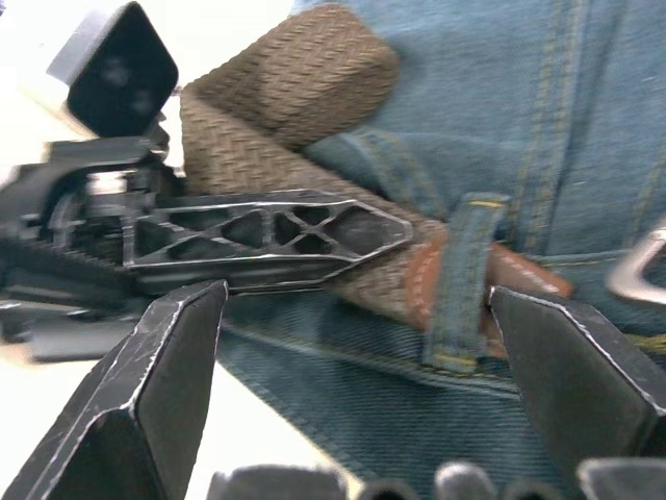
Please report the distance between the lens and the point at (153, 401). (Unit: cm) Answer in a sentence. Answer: Measured from the camera, the point at (153, 401) is 6.2 cm away.
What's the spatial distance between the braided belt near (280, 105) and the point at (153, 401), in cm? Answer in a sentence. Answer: The actual distance between the braided belt near (280, 105) and the point at (153, 401) is close to 11.4 cm.
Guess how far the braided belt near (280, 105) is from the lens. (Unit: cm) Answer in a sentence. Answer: In this image, the depth of the braided belt near (280, 105) is roughly 14.7 cm.
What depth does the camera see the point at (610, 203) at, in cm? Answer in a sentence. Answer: The depth of the point at (610, 203) is 10.7 cm.
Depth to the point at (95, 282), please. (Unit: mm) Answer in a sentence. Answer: The distance between the lens and the point at (95, 282) is 101 mm.
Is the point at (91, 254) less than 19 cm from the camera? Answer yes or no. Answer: yes
